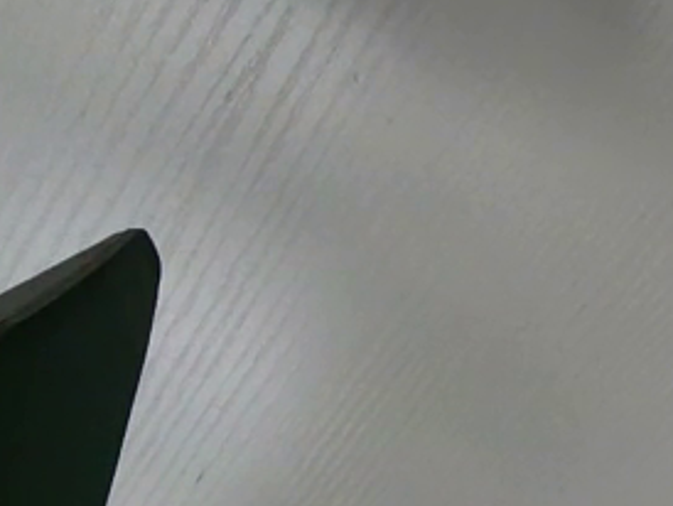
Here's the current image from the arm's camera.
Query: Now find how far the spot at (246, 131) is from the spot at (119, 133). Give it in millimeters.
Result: My estimate is 31 mm.
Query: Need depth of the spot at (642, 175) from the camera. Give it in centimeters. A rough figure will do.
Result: I'd say 22 cm.
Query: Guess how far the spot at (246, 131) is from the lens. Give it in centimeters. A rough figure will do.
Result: That's 23 cm.
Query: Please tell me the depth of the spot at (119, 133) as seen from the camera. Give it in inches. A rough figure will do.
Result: Close to 9 in.
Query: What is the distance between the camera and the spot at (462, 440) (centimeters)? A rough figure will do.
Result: It's 27 cm away.
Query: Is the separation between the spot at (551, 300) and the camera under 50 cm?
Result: yep
